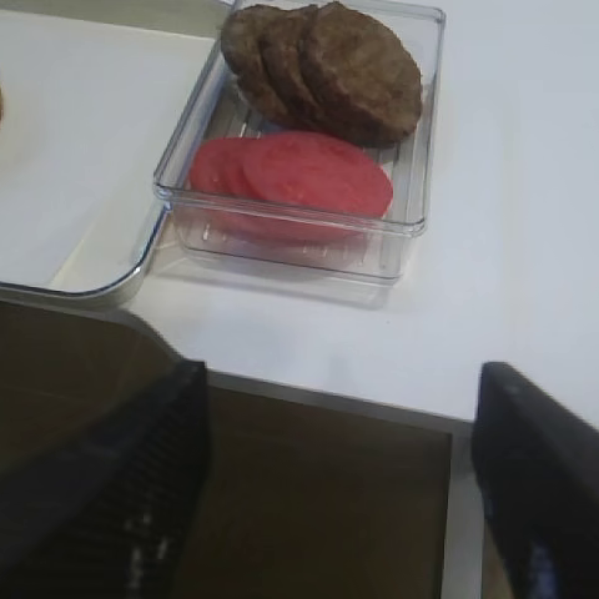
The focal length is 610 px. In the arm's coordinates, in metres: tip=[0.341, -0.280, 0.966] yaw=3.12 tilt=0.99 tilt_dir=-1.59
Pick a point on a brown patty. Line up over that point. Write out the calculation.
Brown patty: pixel (361, 74)
Going straight down, the gripper lands at: (338, 559)
Error right in the picture ≈ 0.010 m
Error up in the picture ≈ 0.261 m
Picture right, in the arm's axes = (cos(yaw), sin(yaw)) = (cos(3.12), sin(3.12)) = (-1.000, 0.022)
Picture up, in the arm's axes = (-sin(yaw), cos(yaw)) = (-0.022, -1.000)
Move = error right * picture right + error up * picture up = 0.010 * (-1.000, 0.022) + 0.261 * (-0.022, -1.000) = (-0.016, -0.261) m
Goal = tip + move = (0.341, -0.280) + (-0.016, -0.261) = (0.325, -0.541) m
Distance to move = sqrt((-0.016)^2 + (-0.261)^2) = 0.261 m
Lined up before the move (within 0.02 m)? 0.261 >= 0.02, so no
